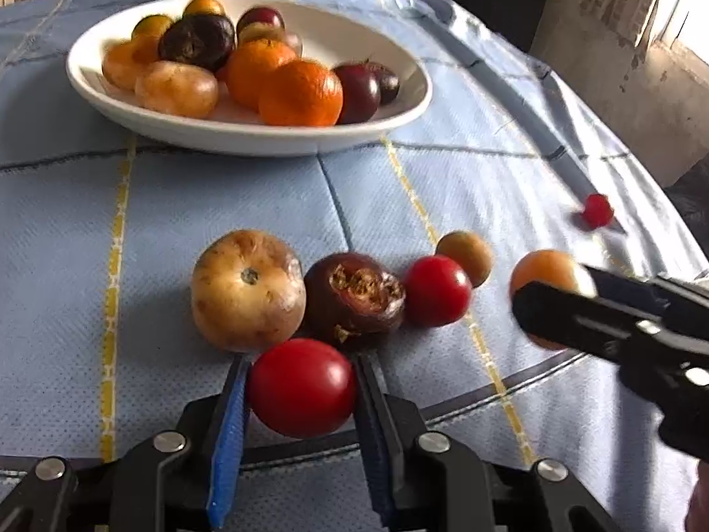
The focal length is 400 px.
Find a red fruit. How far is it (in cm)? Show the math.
Pixel: (436, 283)
Edges: (435, 254), (440, 325)
Apparent size = √((440 - 435)² + (325 - 254)²) = 71 px
True size ≈ 2.9 cm
Distance = focal length · true size / apparent size = 400 · 2.9 / 71 = 16.3 cm
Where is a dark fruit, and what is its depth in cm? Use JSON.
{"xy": [200, 38], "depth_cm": 20.1}
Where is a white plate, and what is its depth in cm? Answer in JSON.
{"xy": [332, 38], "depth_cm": 31.6}
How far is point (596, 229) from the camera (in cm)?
24.4
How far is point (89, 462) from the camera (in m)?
0.109
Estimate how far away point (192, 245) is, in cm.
17.1
